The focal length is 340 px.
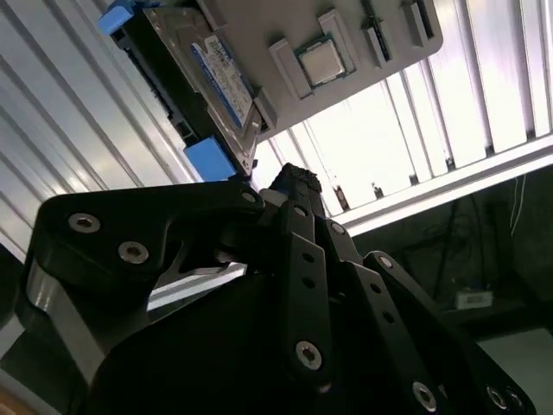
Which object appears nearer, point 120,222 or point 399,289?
point 120,222

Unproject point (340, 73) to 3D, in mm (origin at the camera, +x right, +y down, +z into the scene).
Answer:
(59, -117, 303)

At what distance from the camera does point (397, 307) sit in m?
0.106

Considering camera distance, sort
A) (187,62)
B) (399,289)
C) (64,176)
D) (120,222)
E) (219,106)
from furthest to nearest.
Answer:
(64,176)
(219,106)
(187,62)
(399,289)
(120,222)

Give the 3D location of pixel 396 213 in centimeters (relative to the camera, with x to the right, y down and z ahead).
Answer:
(13.9, 0.9, 39.4)

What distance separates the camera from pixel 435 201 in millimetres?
383

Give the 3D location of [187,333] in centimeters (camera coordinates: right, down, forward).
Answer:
(-1.7, 2.5, 6.6)

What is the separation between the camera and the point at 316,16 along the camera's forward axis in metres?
0.291

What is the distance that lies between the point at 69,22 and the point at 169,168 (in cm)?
16.0

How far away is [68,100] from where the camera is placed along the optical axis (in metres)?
0.343

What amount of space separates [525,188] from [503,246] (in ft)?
0.875

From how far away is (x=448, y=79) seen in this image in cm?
32.0

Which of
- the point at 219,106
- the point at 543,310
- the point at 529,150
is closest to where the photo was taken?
the point at 219,106

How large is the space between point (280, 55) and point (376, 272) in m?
0.249

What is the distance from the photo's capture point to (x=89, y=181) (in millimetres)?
389

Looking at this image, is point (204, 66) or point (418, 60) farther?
point (418, 60)

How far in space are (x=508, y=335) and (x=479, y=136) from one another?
5.582ft

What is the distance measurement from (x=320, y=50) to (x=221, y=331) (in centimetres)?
28.0

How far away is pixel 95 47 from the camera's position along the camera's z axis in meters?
0.317

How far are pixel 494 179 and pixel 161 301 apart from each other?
0.441 m

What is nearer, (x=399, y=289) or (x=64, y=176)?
(x=399, y=289)

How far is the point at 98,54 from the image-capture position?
0.320 meters

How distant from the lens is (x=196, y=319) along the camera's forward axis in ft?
0.230
